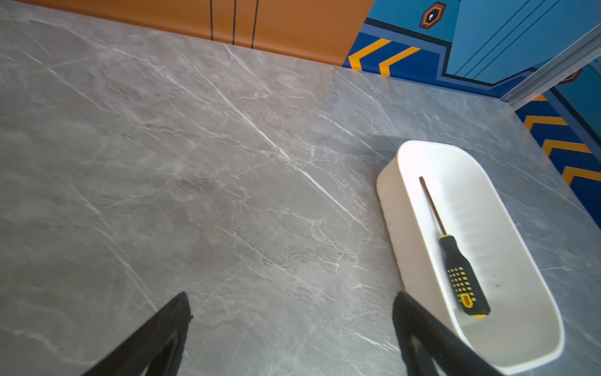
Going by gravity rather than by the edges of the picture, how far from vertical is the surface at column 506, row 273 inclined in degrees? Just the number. 6
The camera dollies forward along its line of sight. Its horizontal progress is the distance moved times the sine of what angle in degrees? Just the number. 33
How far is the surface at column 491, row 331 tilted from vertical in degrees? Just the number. 15
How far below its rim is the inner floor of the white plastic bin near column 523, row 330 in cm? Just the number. 6.4
